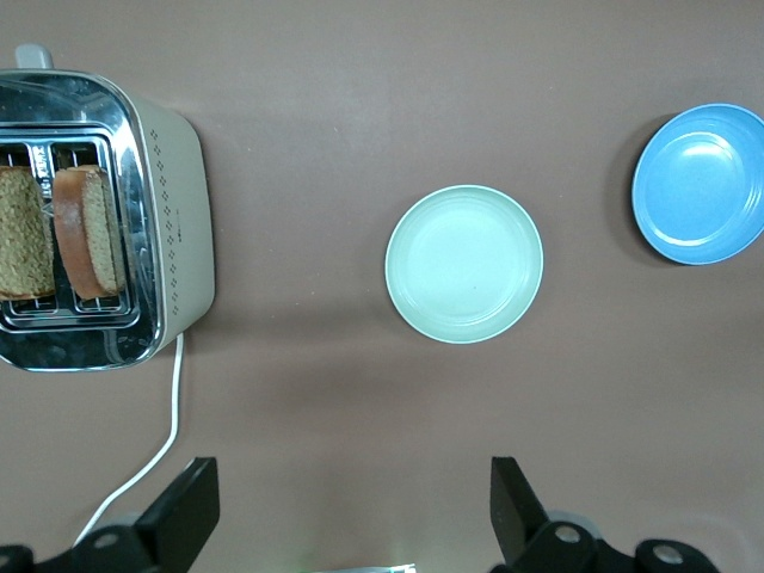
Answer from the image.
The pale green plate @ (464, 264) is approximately 20.1 cm in width.
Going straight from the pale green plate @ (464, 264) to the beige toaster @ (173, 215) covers 34.1 cm.
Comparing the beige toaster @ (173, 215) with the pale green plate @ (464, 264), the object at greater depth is the pale green plate.
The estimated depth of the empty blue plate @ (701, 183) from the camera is 59.1 cm.
